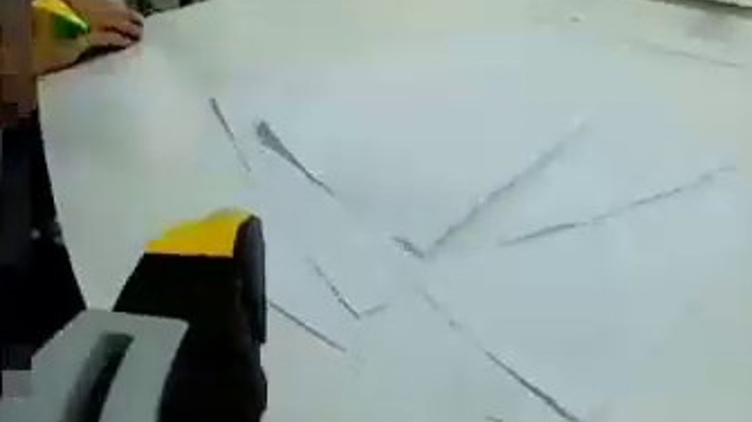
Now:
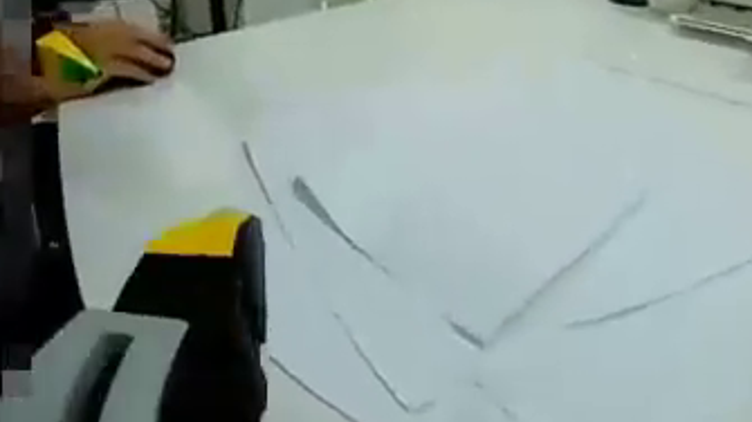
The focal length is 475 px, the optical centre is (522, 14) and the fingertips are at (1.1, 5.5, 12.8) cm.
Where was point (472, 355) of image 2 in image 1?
[416, 267]
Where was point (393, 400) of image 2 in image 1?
[346, 309]
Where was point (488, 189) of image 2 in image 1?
[437, 128]
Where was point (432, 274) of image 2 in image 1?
[382, 199]
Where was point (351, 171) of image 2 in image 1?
[311, 116]
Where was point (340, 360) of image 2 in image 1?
[297, 275]
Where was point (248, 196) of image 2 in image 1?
[217, 144]
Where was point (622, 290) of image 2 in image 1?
[561, 216]
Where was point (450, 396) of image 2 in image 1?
[396, 303]
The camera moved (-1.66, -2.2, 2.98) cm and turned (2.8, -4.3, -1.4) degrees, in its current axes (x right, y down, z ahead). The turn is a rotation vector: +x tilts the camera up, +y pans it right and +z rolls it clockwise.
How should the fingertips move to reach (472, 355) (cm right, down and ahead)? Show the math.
Match in image 1: (416, 267)
Lens distortion: too large to triangulate
Depth by eye ≈ 18.1 cm
Right of the camera ≈ -2.4 cm
Down from the camera ≈ 16.2 cm
Offset = (right, down, depth) - fingertips = (-2.4, 16.2, 18.1) - (1.1, 5.5, 12.8) = (-3.5, 10.7, 5.3) cm
Between the fingers? no
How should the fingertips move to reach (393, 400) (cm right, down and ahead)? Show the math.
Match in image 1: (346, 309)
Lens distortion: too large to triangulate
Depth by eye ≈ 15.1 cm
Right of the camera ≈ -5.7 cm
Down from the camera ≈ 17.0 cm
Offset = (right, down, depth) - fingertips = (-5.7, 17.0, 15.1) - (1.1, 5.5, 12.8) = (-6.8, 11.5, 2.3) cm
Between the fingers? no
